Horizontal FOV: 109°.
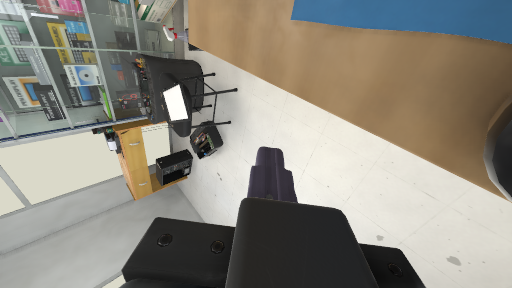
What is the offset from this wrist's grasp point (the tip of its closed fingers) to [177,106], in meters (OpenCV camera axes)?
(-0.530, -0.263, 1.064)

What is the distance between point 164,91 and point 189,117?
352 millimetres

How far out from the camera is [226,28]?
0.248 meters

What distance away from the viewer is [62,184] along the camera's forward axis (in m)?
2.148

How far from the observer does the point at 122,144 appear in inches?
74.54

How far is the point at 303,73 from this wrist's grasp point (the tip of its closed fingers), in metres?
0.101

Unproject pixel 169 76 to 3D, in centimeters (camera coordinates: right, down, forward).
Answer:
(-58.4, -45.6, 124.7)

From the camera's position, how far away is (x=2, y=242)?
6.714ft

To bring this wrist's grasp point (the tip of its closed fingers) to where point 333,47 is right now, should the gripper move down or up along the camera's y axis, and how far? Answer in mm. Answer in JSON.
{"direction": "up", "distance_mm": 100}

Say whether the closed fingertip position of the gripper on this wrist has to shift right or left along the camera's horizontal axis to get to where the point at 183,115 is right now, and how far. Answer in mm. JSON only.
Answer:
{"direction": "left", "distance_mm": 480}

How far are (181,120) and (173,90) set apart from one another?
0.197 m

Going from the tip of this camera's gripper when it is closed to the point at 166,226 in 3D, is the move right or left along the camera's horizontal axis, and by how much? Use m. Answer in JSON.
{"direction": "left", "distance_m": 0.043}

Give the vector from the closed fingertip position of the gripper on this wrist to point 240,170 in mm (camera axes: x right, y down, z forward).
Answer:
(-159, 239, 1612)

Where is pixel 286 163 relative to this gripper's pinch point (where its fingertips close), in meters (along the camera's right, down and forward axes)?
(0.209, 0.125, 1.167)

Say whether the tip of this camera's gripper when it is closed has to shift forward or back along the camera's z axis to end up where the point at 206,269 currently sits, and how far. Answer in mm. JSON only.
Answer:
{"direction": "back", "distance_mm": 102}

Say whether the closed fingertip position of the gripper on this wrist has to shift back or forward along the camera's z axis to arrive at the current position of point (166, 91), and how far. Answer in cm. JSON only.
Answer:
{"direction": "forward", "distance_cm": 112.1}

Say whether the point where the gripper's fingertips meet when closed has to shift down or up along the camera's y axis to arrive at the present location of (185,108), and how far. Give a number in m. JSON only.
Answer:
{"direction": "up", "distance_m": 0.235}

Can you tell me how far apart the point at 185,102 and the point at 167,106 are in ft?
0.998

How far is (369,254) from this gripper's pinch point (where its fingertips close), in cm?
9.9

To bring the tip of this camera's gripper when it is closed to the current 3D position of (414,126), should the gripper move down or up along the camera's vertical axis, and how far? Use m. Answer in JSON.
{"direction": "up", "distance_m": 0.028}
